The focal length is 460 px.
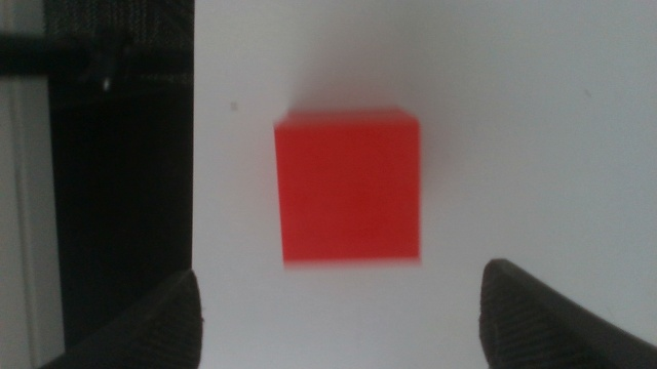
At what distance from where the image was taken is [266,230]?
0.227 meters

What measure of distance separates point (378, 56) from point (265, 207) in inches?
3.47

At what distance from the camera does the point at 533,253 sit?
22.6 cm

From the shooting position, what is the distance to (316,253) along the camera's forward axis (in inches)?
6.50

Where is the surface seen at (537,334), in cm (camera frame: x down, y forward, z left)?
(2.9, 9.1, -4.1)

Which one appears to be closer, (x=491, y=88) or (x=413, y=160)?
(x=413, y=160)

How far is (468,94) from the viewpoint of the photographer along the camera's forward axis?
212 mm

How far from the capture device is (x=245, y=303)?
236 millimetres

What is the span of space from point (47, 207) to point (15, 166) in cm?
2.9

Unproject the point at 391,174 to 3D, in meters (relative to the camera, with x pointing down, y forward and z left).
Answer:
(-0.003, 0.160, -0.022)

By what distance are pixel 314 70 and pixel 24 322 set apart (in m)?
0.201

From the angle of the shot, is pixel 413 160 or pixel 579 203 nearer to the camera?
pixel 413 160

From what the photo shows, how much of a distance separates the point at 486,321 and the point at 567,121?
13.5 centimetres

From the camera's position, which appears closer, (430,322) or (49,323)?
(430,322)

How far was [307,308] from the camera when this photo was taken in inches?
9.27

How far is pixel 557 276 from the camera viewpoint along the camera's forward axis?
22.8 centimetres

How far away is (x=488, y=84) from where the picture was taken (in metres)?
0.211
